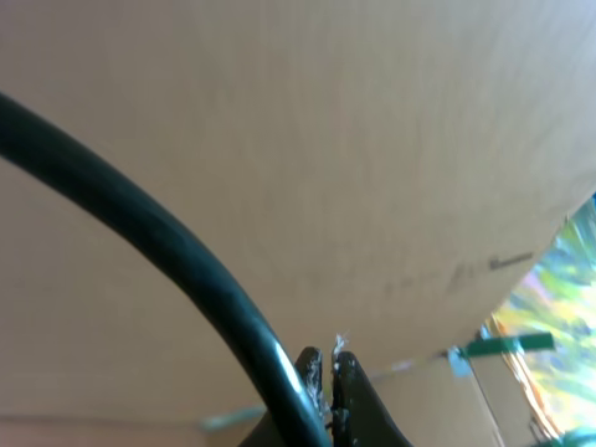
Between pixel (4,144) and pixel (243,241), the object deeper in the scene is pixel (243,241).
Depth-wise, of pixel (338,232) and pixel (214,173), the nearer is pixel (214,173).
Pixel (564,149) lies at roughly 343 mm from the camera.
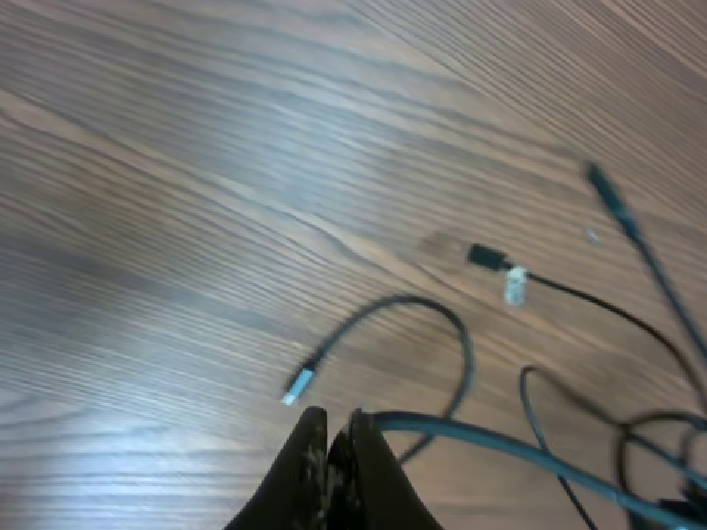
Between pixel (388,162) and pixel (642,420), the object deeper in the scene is pixel (642,420).
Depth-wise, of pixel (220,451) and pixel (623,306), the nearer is pixel (220,451).
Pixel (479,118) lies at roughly 322 mm from the camera.
